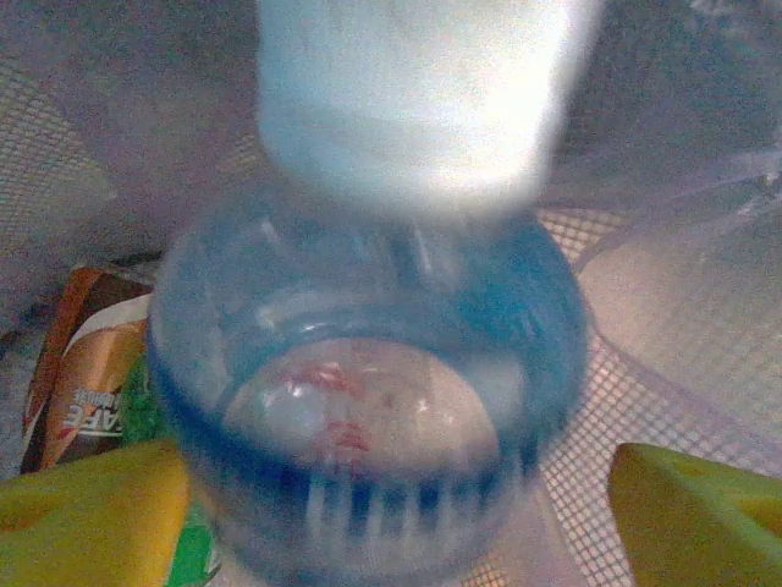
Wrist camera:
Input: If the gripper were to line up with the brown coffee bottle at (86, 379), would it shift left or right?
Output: left
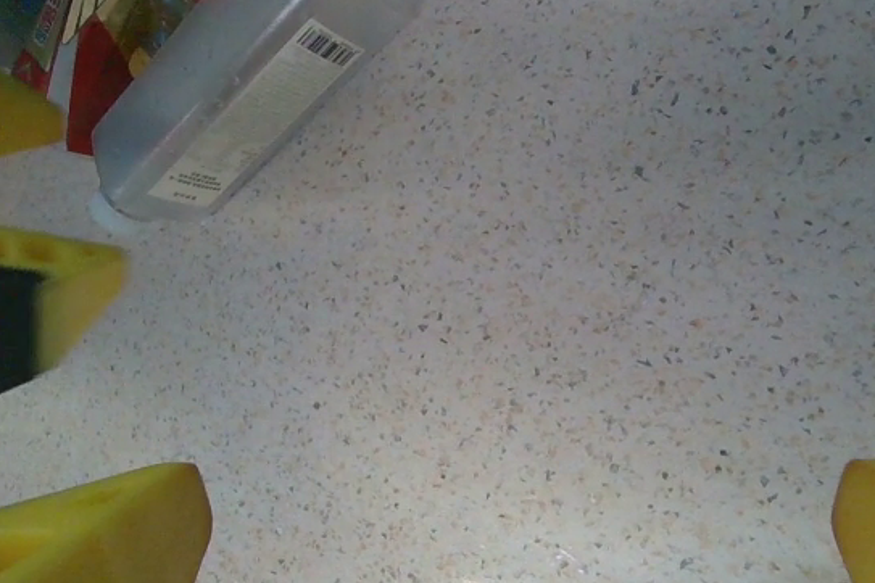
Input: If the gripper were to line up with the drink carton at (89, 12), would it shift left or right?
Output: left
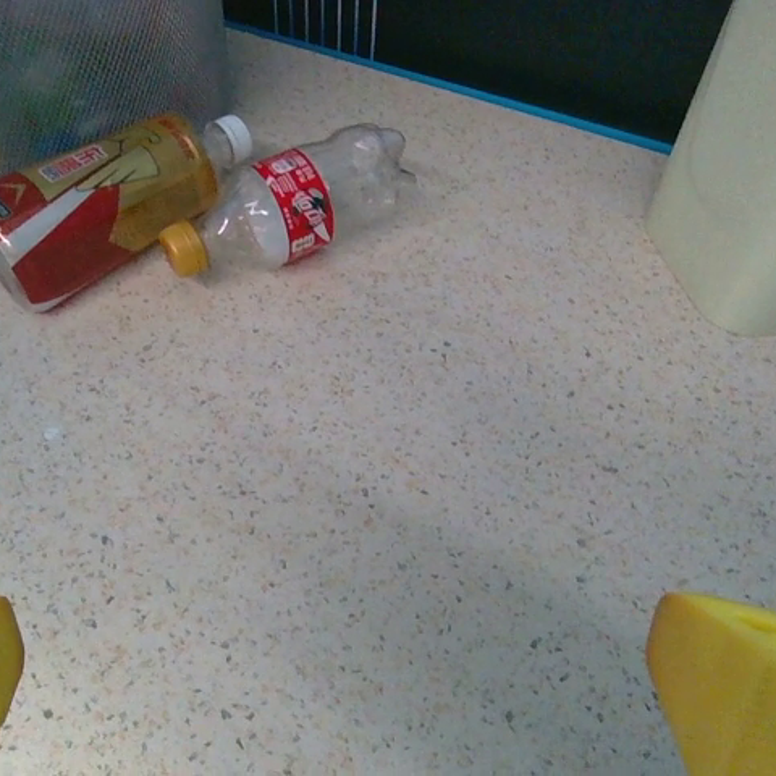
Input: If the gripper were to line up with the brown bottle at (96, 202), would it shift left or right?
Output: left
